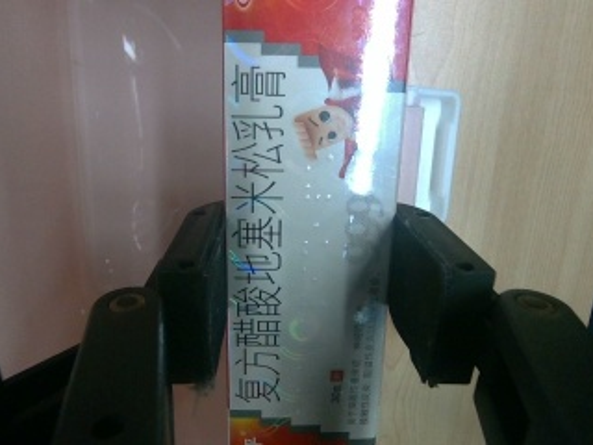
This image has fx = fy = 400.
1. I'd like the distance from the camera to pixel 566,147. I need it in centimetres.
24.9
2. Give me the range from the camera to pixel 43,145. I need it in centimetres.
20.5
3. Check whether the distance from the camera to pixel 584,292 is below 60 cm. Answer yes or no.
Yes.
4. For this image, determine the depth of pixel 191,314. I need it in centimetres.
7.4
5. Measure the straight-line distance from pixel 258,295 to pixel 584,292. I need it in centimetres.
26.7
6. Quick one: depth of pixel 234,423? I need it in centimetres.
10.0
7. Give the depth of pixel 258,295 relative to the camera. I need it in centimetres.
9.4
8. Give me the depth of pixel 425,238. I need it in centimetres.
8.5
